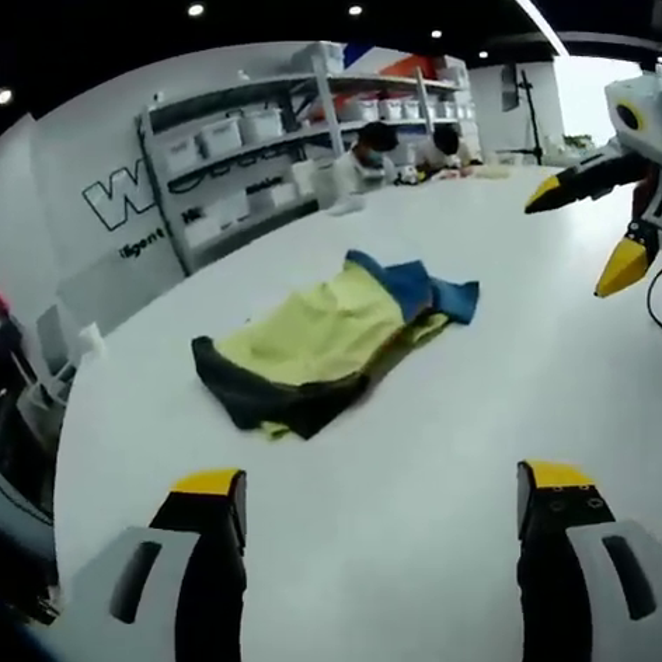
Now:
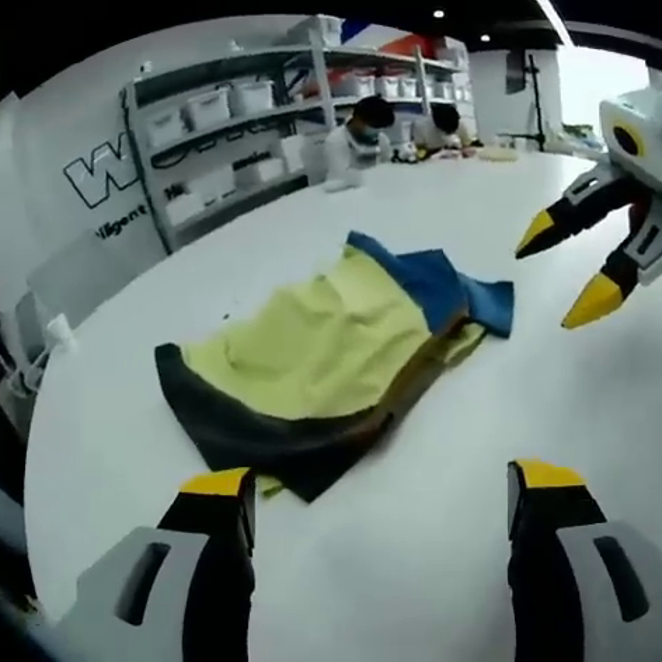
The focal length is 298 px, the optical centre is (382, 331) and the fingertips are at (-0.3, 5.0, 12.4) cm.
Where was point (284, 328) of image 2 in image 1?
[294, 322]
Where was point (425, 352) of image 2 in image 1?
[396, 336]
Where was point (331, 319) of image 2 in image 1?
[327, 315]
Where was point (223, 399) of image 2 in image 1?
[247, 373]
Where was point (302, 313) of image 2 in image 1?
[308, 311]
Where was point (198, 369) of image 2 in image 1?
[227, 355]
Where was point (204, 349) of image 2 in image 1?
[230, 341]
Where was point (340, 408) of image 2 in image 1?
[331, 375]
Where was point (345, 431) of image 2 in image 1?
[331, 386]
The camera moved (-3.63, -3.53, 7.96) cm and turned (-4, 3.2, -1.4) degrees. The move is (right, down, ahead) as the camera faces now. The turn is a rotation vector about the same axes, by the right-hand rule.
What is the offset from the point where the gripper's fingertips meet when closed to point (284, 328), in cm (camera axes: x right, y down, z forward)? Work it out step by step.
In image 1: (294, 322)
Lens distortion: small
Corrected for the turn = (294, 322) rotated by (4, -3.2, 1.4) degrees = (276, 298)
Disparity in y = 298 - 328 = -30 px
Pixels from centre = 298 - 331 = -33 px
Depth = (focal length * move down - pixels from centre * move ahead) / disparity = (298 * (-3.53) - (-33) * 7.96) / (-30) = (-1051.94 - (-262.68)) / (-30) = -789.26 / (-30) = 26.3 cm
Right of the camera: about -8.9 cm
Down from the camera: about -0.2 cm
Offset = (right, down, depth) - fingertips = (-8.9, -0.2, 26.3) - (-0.3, 5.0, 12.4) = (-8.6, -5.2, 13.9) cm
Between the fingers? no
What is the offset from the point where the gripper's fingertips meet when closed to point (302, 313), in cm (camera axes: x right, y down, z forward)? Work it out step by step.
In image 1: (308, 311)
Lens distortion: small
Corrected for the turn = (308, 311) rotated by (4, -3.2, 1.4) degrees = (290, 287)
Disparity in y = 287 - 313 = -26 px
Pixels from centre = 287 - 331 = -44 px
Depth = (focal length * move down - pixels from centre * move ahead) / disparity = (298 * (-3.53) - (-44) * 7.96) / (-26) = (-1051.94 - (-350.24)) / (-26) = -701.7 / (-26) = 27.0 cm
Right of the camera: about -7.4 cm
Down from the camera: about -1.7 cm
Offset = (right, down, depth) - fingertips = (-7.4, -1.7, 27.0) - (-0.3, 5.0, 12.4) = (-7.1, -6.7, 14.6) cm
Between the fingers? no
